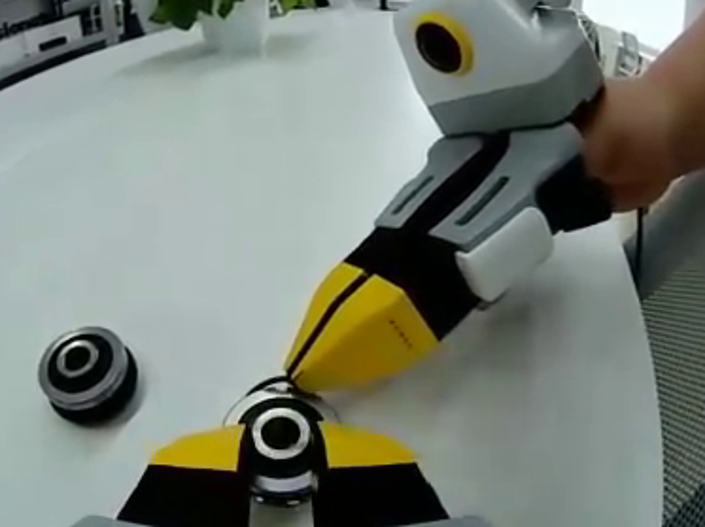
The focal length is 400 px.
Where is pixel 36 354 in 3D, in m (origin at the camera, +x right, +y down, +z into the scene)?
(-0.155, 0.048, 0.150)

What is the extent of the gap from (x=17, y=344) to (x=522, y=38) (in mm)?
265

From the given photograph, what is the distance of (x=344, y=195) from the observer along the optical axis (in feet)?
0.902

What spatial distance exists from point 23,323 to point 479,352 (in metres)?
0.238

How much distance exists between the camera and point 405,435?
14.6cm

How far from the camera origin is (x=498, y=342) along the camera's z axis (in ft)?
0.604

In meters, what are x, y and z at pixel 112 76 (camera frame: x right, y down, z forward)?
(-0.434, -0.347, 0.581)

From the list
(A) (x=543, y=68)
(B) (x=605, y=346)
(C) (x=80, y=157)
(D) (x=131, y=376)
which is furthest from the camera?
(C) (x=80, y=157)

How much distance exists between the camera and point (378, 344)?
0.411 ft

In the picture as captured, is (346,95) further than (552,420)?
Yes

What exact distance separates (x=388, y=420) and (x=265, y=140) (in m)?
0.272

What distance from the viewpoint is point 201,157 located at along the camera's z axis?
313mm

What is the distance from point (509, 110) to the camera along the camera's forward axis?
138 mm

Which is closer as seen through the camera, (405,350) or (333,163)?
(405,350)

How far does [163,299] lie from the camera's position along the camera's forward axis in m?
0.189

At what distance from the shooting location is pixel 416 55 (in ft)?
0.489

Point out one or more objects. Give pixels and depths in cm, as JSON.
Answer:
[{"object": "small round wheel", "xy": [282, 429], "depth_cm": 12.9}]

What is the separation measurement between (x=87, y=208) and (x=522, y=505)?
1.046 feet
